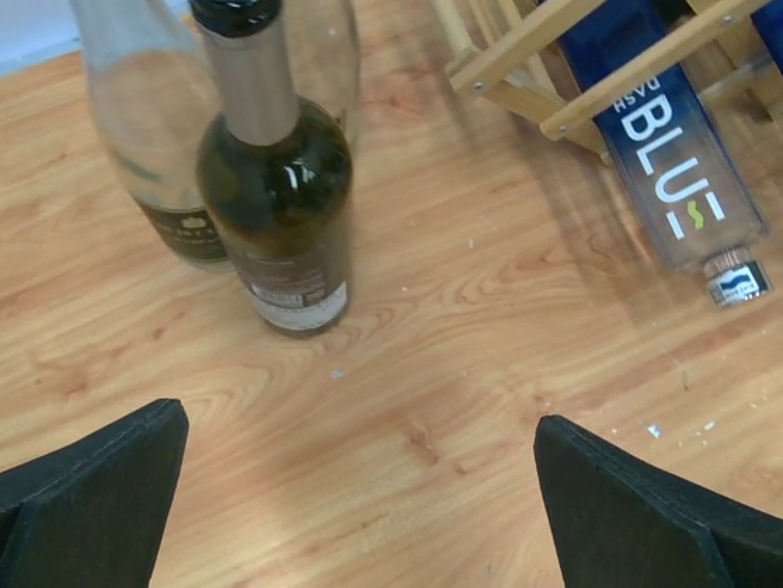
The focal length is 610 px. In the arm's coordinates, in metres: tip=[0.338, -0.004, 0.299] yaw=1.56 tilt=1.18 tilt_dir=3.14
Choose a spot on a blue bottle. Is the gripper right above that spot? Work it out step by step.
Blue bottle: pixel (702, 221)
Going straight down, the gripper lands at: (366, 493)
Offset right in the image ≈ 0.206 m
Offset up in the image ≈ 0.161 m
Image right, in the arm's axes = (cos(yaw), sin(yaw)) = (cos(1.56), sin(1.56)) = (0.011, 1.000)
Image up, in the arm's axes = (-sin(yaw), cos(yaw)) = (-1.000, 0.011)
Move = offset right * image right + offset up * image up = 0.206 * (0.011, 1.000) + 0.161 * (-1.000, 0.011) = (-0.159, 0.208) m
Goal = tip + move = (0.338, -0.004) + (-0.159, 0.208) = (0.179, 0.204) m
Length of the move = sqrt((-0.159)^2 + 0.208^2) = 0.262 m
Lined up (within 0.02 m)? 0.262 >= 0.02, so no
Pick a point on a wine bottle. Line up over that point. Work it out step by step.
Wine bottle: pixel (149, 83)
Going straight down, the gripper lands at: (366, 493)
Offset right in the image ≈ -0.104 m
Offset up in the image ≈ 0.172 m
Image right, in the arm's axes = (cos(yaw), sin(yaw)) = (cos(1.56), sin(1.56)) = (0.011, 1.000)
Image up, in the arm's axes = (-sin(yaw), cos(yaw)) = (-1.000, 0.011)
Move = offset right * image right + offset up * image up = -0.104 * (0.011, 1.000) + 0.172 * (-1.000, 0.011) = (-0.173, -0.102) m
Goal = tip + move = (0.338, -0.004) + (-0.173, -0.102) = (0.165, -0.106) m
Length of the move = sqrt((-0.173)^2 + (-0.102)^2) = 0.201 m
Lined up already (within 0.02 m)? 0.201 >= 0.02, so no
